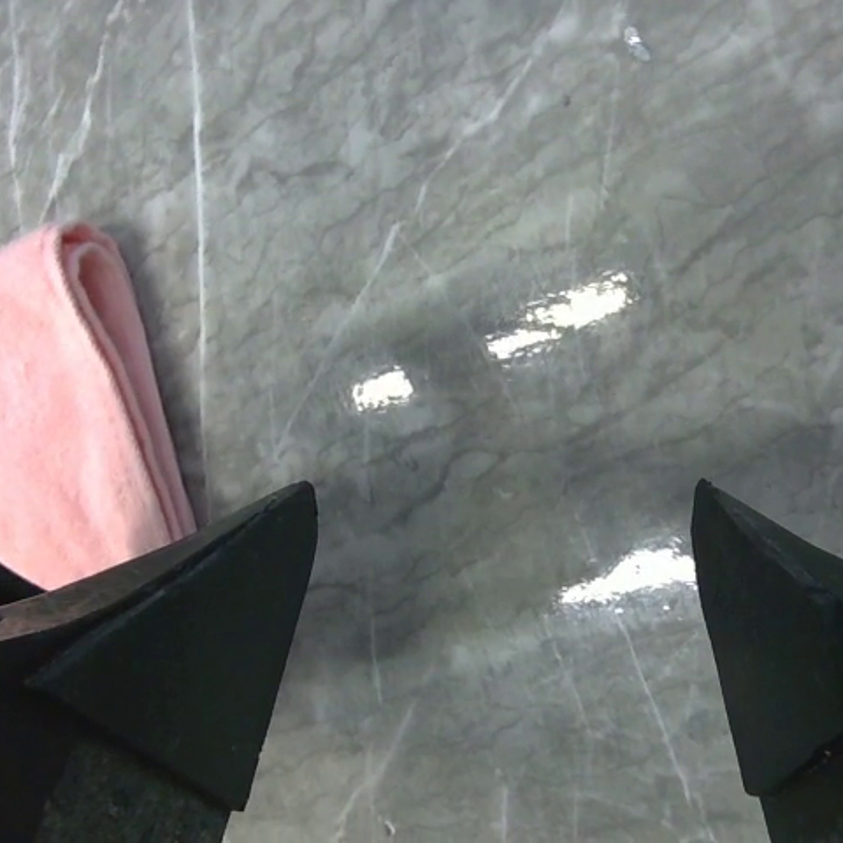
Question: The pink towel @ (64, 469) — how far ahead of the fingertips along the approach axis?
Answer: about 2.7 in

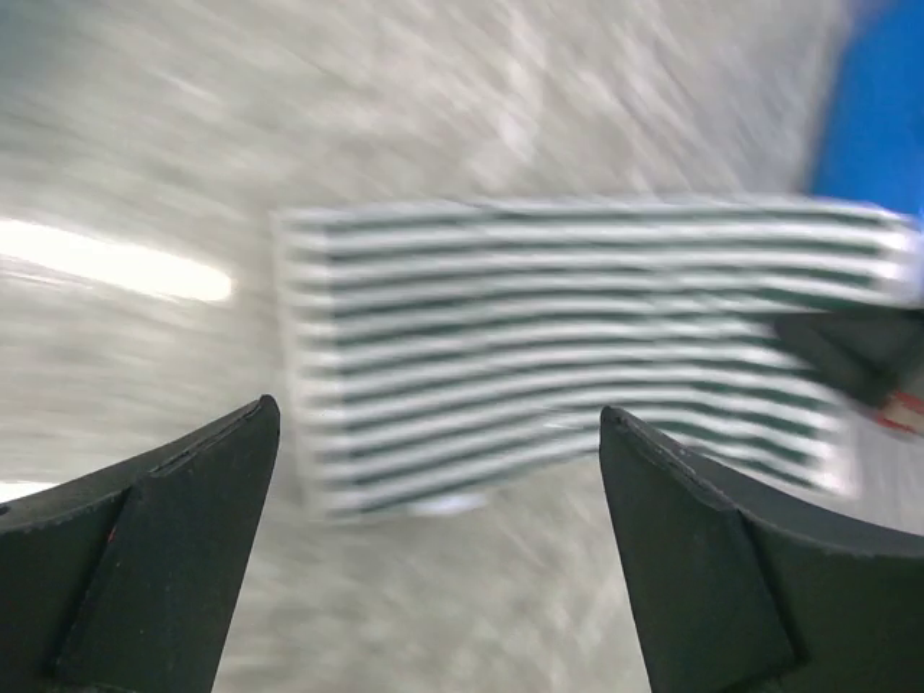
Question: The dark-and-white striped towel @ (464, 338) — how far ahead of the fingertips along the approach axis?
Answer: about 6.2 in

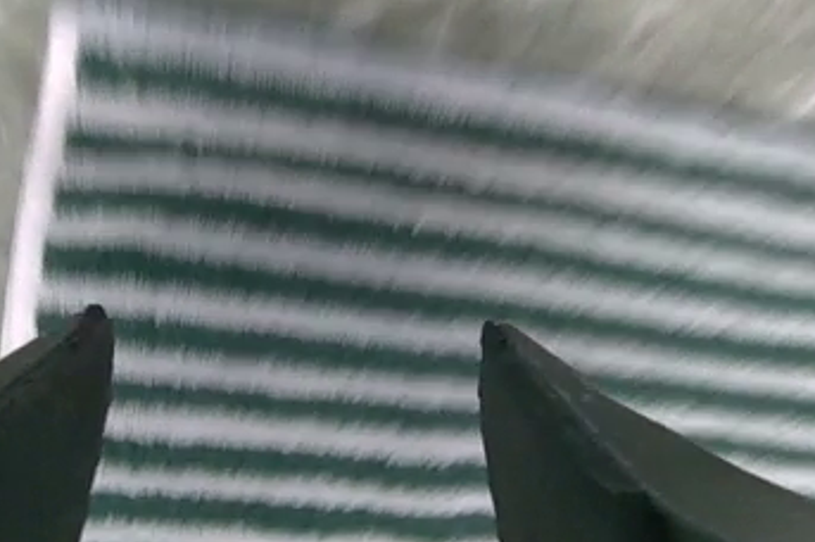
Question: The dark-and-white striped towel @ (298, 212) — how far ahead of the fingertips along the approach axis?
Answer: about 2.5 in

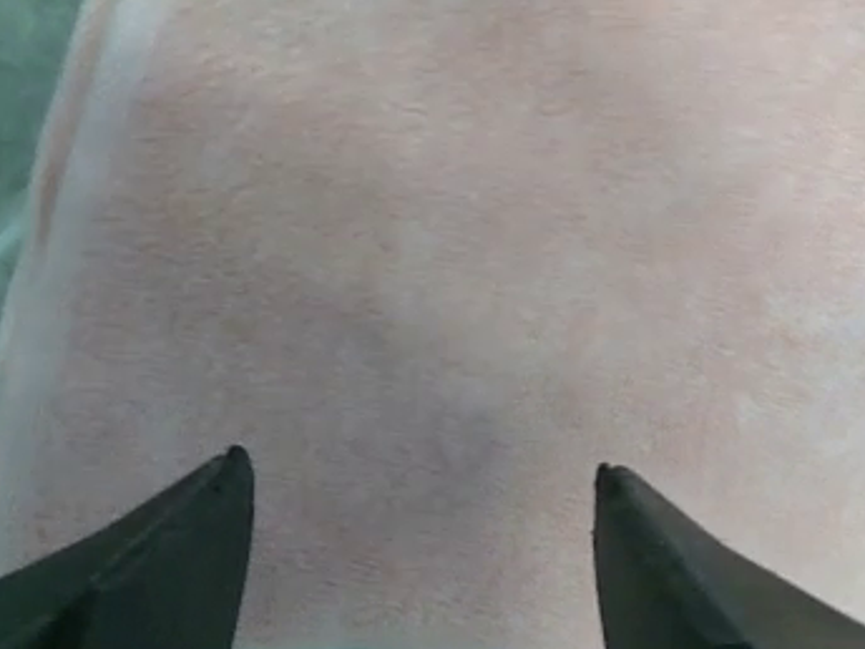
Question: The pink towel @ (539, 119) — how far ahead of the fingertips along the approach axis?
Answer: about 3.2 in

